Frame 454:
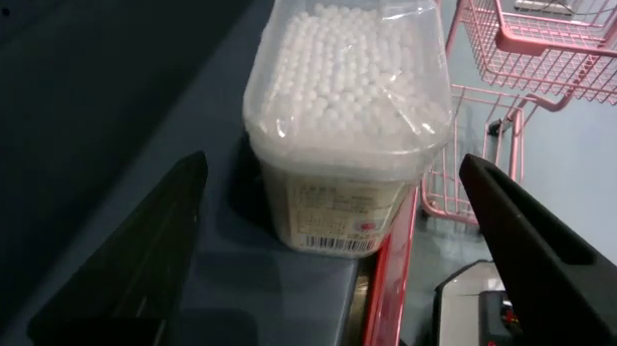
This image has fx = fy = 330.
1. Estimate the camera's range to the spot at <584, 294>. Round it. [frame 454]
Its depth is about 7 cm.
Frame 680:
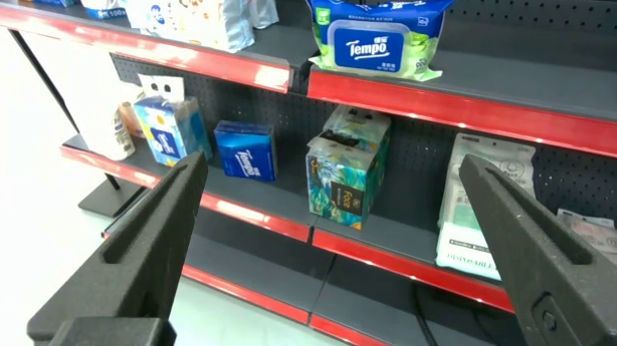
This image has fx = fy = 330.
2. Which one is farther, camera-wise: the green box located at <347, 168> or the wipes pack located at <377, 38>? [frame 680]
The green box, by depth.
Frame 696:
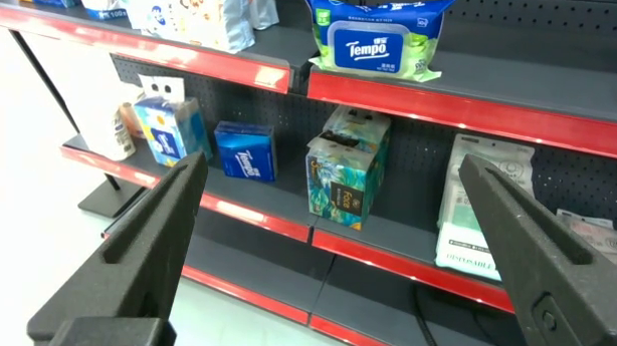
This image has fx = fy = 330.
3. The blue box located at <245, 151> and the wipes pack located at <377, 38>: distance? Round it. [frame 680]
Just about 47 cm.
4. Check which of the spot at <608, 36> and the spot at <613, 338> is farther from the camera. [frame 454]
It would be the spot at <608, 36>.
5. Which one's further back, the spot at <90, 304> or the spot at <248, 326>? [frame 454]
The spot at <248, 326>.
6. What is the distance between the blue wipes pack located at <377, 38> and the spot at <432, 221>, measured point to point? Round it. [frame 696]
Approximately 49 cm.
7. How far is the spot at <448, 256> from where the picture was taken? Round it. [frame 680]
About 66 cm.
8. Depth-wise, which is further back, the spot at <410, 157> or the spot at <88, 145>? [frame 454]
The spot at <88, 145>, by depth.
